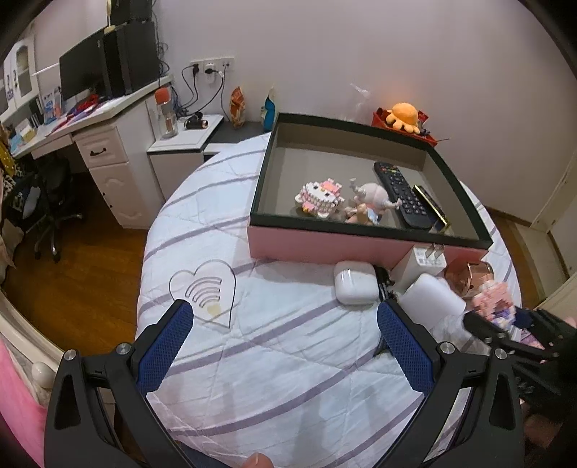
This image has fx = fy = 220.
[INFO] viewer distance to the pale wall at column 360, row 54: 77.1 cm
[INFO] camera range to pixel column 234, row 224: 23.9 cm
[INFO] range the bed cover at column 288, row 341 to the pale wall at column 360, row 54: 122.4 cm
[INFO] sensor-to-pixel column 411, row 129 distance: 86.1 cm
